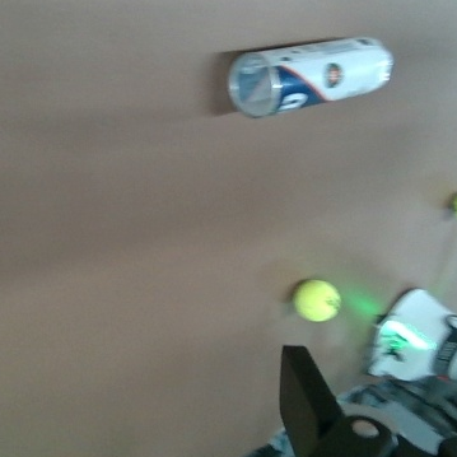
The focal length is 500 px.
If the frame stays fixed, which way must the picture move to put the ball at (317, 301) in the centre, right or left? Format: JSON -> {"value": "left"}
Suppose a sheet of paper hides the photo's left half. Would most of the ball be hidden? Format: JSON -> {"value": "no"}
